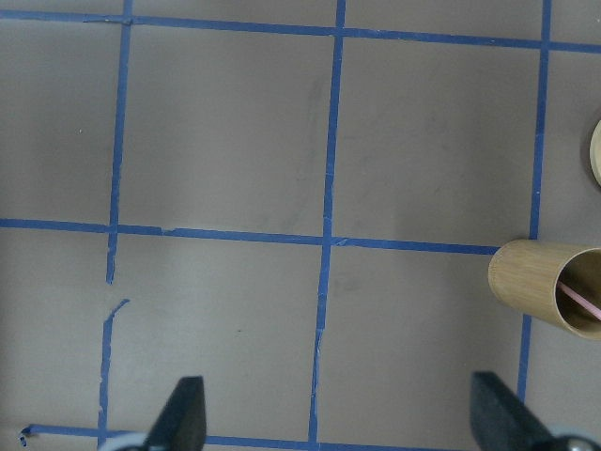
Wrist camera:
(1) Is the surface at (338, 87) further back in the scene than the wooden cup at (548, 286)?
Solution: yes
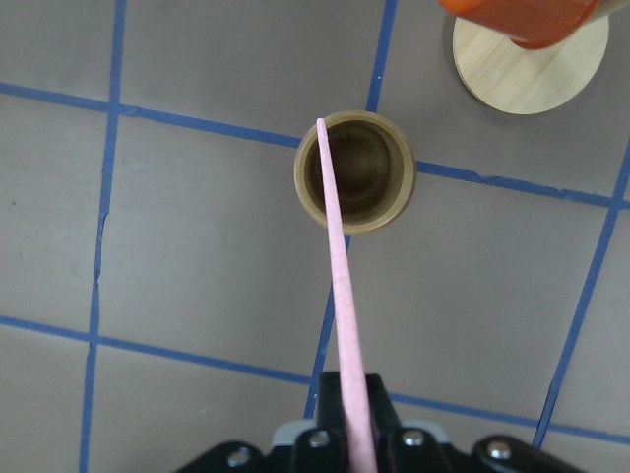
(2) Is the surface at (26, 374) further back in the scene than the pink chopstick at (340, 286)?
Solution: yes
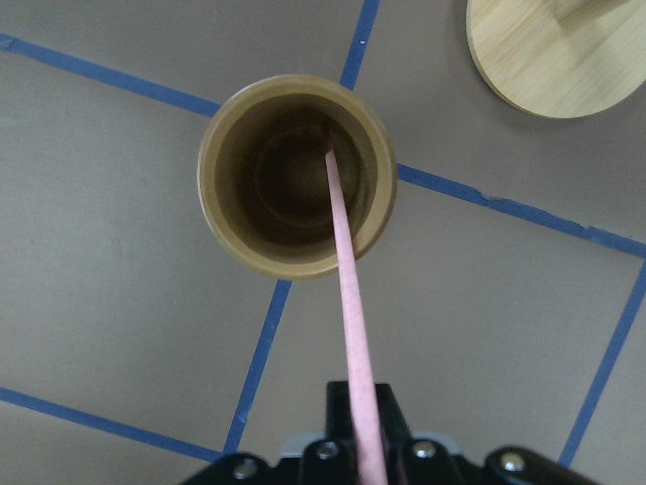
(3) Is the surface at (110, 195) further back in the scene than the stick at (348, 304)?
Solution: yes
